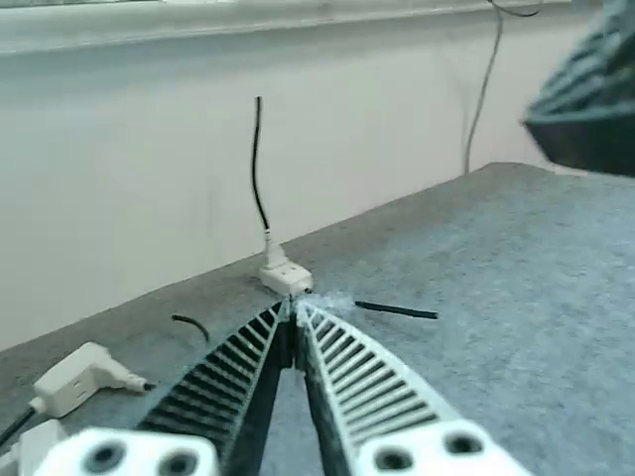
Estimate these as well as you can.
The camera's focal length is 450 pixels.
The range from the camera to the point at [263, 267] is 0.471 metres.
The point at [561, 250] is at a depth of 0.452 metres.
The point at [357, 196] and the point at [263, 267] sit about 0.214 metres from each other.
Looking through the camera, the point at [369, 275] is about 0.454 metres away.
The camera's distance to the point at [94, 285] comes out to 0.450 metres.
